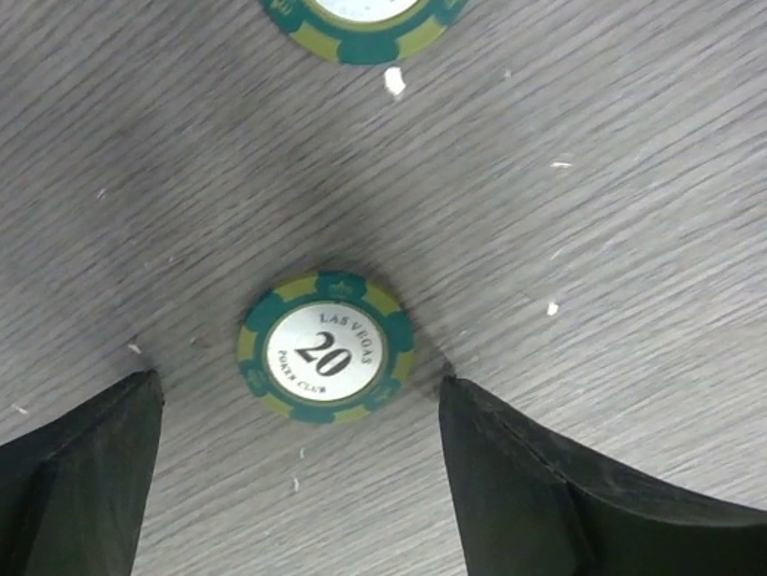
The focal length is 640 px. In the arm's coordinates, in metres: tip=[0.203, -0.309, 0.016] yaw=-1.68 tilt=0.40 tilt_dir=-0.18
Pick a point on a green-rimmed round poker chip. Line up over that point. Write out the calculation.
Green-rimmed round poker chip: at (324, 351)
Where the gripper would land: (295, 387)
Error right in the picture ≈ 0.006 m
Error up in the picture ≈ 0.010 m
Picture right, in the arm's axes = (cos(yaw), sin(yaw)) = (cos(-1.68), sin(-1.68)) = (-0.109, -0.994)
Picture up, in the arm's axes = (-sin(yaw), cos(yaw)) = (0.994, -0.109)
Move = error right · picture right + error up · picture up = 0.006 · (-0.109, -0.994) + 0.010 · (0.994, -0.109) = (0.009, -0.007) m
Target = tip + move = (0.203, -0.309) + (0.009, -0.007) = (0.212, -0.316) m
Length of the move = √(0.009² + (-0.007)²) = 0.011 m
Already lined up (within 0.02 m)? 0.011 < 0.02, so yes
